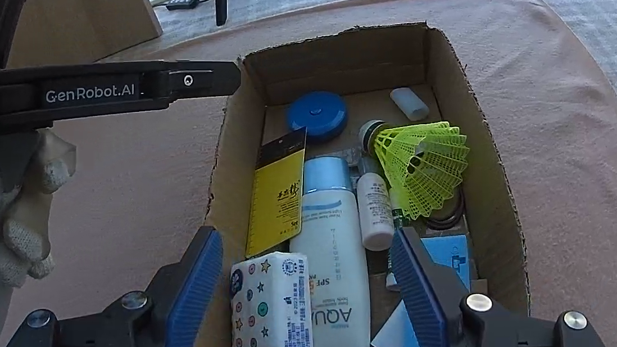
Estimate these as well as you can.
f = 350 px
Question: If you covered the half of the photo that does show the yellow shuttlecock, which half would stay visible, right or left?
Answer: Left.

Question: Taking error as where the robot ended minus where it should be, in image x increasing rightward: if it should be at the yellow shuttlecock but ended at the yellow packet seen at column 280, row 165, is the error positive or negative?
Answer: Negative.

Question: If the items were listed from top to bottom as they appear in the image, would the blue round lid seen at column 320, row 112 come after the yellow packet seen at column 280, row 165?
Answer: No.

